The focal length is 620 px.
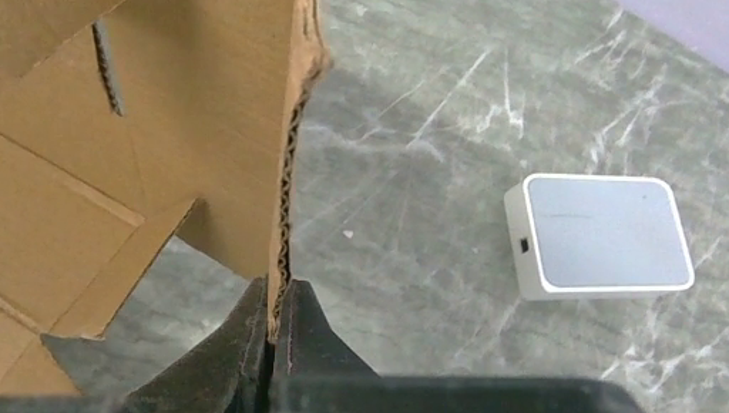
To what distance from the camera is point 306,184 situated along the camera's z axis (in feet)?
1.119

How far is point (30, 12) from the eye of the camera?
11.0 centimetres

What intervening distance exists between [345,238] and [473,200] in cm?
8.5

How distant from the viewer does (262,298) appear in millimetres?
124

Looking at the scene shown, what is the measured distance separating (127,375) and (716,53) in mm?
464

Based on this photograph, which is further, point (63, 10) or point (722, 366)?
point (722, 366)

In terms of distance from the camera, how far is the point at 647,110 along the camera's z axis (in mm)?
444

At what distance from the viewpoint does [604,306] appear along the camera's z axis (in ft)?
1.236

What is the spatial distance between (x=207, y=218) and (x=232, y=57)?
0.281ft

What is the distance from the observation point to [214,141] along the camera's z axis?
177 mm

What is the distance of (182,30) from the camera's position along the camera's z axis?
0.147m

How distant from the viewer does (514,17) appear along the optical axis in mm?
434

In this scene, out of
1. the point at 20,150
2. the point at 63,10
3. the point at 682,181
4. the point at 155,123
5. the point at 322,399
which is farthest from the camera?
the point at 682,181

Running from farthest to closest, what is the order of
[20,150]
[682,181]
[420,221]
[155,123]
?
[682,181] > [420,221] > [20,150] > [155,123]

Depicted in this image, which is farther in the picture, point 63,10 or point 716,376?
point 716,376

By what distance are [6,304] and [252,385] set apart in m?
0.179

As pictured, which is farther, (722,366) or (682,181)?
(682,181)

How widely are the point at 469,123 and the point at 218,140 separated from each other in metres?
0.243

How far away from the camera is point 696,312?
0.397 meters

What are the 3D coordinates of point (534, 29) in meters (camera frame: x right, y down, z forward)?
(0.115, -0.121, 0.437)

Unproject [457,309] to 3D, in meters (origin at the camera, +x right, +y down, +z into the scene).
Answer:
(0.050, 0.057, 0.344)

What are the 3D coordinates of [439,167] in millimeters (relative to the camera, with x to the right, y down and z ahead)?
(43, -23, 373)
